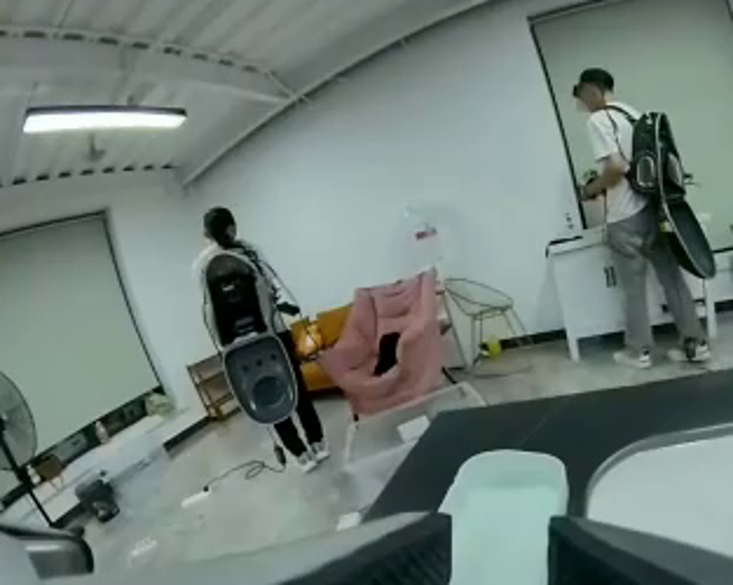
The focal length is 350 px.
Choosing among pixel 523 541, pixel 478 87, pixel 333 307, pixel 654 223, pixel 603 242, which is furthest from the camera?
pixel 333 307

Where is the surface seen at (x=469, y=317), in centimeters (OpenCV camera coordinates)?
(76.0, 17.8, 258.5)

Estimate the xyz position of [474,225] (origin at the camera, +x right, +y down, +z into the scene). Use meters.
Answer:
(0.814, -0.541, 2.693)

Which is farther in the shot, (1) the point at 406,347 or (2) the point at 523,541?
(1) the point at 406,347

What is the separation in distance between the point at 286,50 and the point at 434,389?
9.479 feet

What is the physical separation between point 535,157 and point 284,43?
216.7 cm

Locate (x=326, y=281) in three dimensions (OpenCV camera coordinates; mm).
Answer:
(-381, -101, 3560)

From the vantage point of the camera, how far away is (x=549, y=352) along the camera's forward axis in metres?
2.286

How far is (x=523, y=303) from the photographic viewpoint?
258.2cm

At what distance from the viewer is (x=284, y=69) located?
3.087m

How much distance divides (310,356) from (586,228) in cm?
257.6

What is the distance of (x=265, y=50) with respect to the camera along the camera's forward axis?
274.3 cm

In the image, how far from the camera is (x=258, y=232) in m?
3.943

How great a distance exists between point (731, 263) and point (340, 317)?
3216 millimetres

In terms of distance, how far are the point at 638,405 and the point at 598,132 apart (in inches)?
67.26

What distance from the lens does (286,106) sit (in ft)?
11.320

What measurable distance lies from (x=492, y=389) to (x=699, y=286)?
1.481 metres

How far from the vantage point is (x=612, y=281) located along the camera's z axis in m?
1.771

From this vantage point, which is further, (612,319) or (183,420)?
(183,420)

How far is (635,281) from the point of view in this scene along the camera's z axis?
1469 mm

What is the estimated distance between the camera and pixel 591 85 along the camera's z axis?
1495 mm

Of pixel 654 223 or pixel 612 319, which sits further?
pixel 612 319

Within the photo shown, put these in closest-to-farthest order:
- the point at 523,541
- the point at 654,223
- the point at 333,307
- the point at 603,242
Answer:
the point at 523,541
the point at 654,223
the point at 603,242
the point at 333,307
